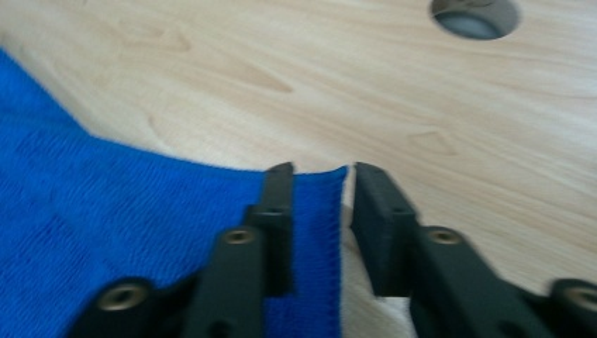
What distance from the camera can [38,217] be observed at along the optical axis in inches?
4.75

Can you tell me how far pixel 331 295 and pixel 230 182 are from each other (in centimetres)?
6.0

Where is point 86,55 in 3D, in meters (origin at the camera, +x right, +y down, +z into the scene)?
(-0.130, -0.069, 0.187)

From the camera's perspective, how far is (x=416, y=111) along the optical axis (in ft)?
0.49

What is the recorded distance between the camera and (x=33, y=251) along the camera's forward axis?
11.1 centimetres

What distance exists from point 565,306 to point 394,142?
96 millimetres

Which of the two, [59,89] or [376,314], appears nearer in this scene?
[376,314]

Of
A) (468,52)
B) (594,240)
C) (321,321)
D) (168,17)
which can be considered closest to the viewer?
(321,321)

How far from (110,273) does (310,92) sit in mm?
118

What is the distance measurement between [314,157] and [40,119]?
146 millimetres

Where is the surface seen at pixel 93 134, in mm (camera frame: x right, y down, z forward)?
(-105, -18, 157)

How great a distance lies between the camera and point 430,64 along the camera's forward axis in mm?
164

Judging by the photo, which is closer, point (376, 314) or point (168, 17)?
point (376, 314)

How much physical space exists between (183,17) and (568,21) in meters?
0.23

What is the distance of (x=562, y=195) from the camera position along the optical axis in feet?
0.41

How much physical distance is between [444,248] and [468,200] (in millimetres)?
73

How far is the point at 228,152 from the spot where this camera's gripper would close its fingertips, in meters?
0.06

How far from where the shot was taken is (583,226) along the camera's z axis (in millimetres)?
119

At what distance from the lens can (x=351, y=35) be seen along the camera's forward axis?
0.18 meters

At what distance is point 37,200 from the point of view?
126 mm

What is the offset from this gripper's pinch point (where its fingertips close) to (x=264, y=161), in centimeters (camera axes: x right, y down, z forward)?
(-2.5, -1.0, 3.0)

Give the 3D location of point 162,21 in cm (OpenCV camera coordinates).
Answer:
(-8.8, -9.5, 19.7)

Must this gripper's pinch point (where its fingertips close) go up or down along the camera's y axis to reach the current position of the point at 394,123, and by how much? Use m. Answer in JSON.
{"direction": "up", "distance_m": 0.028}

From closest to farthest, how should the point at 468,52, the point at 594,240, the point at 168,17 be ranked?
the point at 594,240 < the point at 468,52 < the point at 168,17

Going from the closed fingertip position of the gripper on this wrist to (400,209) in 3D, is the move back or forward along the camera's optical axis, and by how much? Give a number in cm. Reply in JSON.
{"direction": "back", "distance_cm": 3.7}

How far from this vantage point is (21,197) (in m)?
0.13
